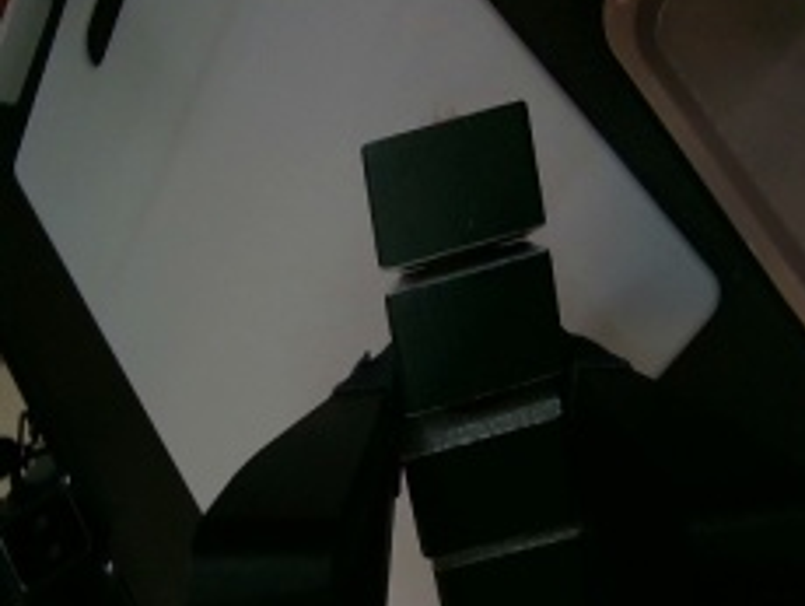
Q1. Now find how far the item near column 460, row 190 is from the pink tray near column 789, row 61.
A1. 15.5 cm or so.

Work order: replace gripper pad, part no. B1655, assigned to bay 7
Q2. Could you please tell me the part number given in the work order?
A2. B1655

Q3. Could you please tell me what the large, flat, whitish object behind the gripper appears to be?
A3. A cutting board

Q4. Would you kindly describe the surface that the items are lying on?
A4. A dark, blackish surface

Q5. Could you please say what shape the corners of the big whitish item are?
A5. Rounded

